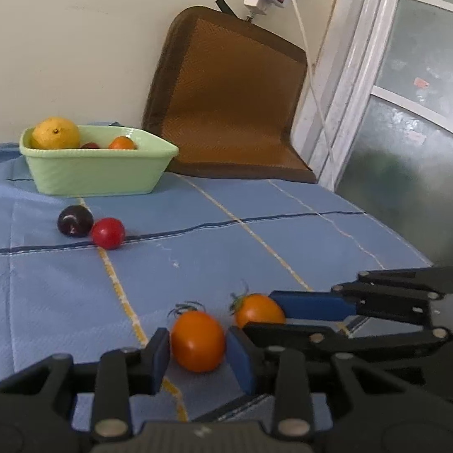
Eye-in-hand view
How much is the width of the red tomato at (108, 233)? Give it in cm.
2.7 cm

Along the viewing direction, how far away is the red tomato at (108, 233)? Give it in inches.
8.8 in

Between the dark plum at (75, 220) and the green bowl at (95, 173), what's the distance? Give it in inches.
3.0 in

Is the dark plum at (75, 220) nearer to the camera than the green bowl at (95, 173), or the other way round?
the dark plum

